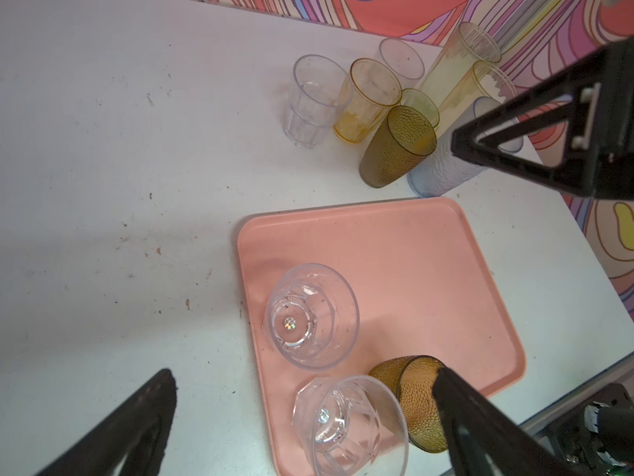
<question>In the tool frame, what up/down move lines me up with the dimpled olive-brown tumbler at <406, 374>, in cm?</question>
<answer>13.0 cm down</answer>
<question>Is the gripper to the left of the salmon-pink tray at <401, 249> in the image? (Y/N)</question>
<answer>Y</answer>
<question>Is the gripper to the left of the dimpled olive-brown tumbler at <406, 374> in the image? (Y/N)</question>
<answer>Y</answer>
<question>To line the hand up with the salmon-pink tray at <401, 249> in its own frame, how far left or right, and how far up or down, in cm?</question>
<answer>14.4 cm right; 10.8 cm down</answer>
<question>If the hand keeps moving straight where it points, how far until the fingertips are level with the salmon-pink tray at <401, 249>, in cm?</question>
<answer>Around 27.9 cm</answer>
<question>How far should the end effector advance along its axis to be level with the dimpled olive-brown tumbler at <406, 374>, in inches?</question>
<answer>Around 4.0 in</answer>
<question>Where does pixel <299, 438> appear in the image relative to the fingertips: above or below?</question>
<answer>Below</answer>
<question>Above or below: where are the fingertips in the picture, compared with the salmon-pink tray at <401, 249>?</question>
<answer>Below</answer>
